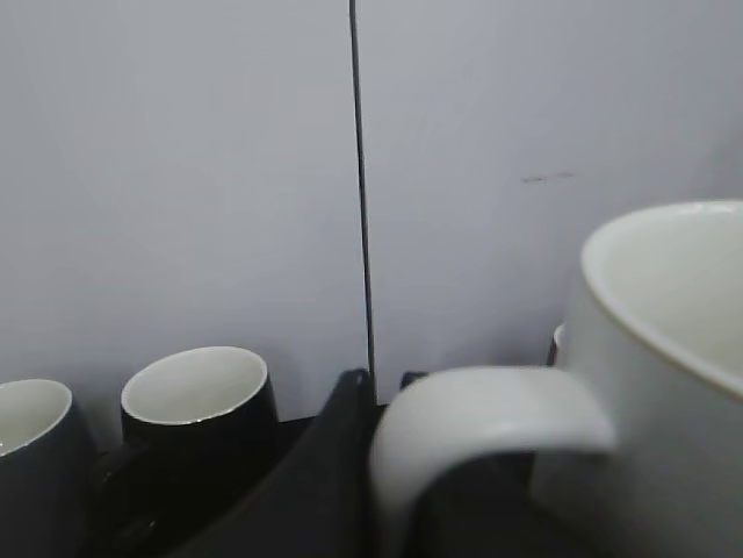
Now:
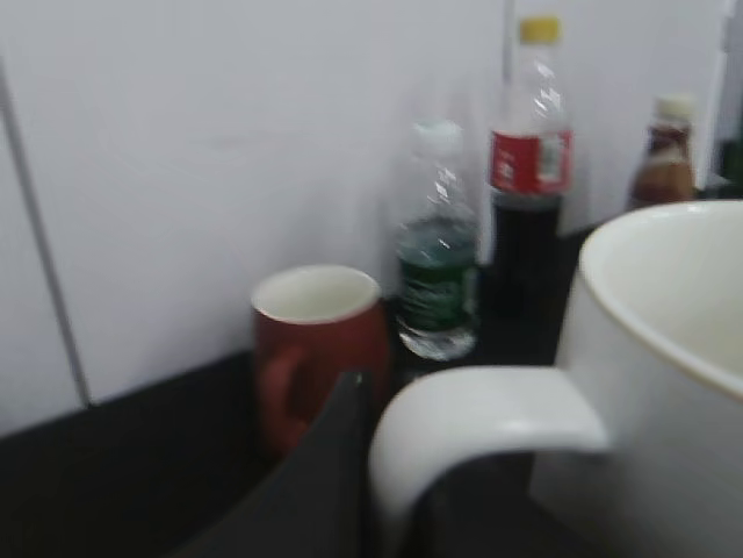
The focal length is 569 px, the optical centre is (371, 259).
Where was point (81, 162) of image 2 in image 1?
[409, 189]
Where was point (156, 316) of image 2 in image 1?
[439, 333]
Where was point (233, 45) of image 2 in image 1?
[557, 91]
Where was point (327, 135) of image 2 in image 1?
[630, 180]
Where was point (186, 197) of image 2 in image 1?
[486, 228]
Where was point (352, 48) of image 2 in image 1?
[673, 95]
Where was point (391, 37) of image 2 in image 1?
[717, 86]
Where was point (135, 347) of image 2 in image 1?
[417, 357]
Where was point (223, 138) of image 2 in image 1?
[529, 177]
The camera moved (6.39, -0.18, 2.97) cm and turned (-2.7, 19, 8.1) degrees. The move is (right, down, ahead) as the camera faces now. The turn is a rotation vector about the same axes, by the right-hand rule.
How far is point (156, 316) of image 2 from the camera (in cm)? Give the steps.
Same point in image 1: (439, 333)
Lens distortion: small
Without the rotation = (439, 333) rotated by (2.7, -19, -8.1) degrees = (257, 310)
Shift in x = 257 − 156 = 101 px
Pixels from centre = 257 − 371 = -114 px
Depth = (focal length × move right − pixels from centre × move ahead) ÷ shift = (569 × 6.39 − (-114) × 2.97) ÷ 101 = (3635.91 − (-338.58)) ÷ 101 = 3974.49 ÷ 101 = 39.4 cm
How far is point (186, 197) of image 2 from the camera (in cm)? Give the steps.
Same point in image 1: (486, 228)
Lens distortion: small
Without the rotation = (486, 228) rotated by (2.7, -19, -8.1) degrees = (289, 199)
Shift in x = 289 − 186 = 103 px
Pixels from centre = 289 − 371 = -82 px
Depth = (focal length × move right − pixels from centre × move ahead) ÷ shift = (569 × 6.39 − (-82) × 2.97) ÷ 103 = (3635.91 − (-243.54)) ÷ 103 = 3879.45 ÷ 103 = 37.7 cm
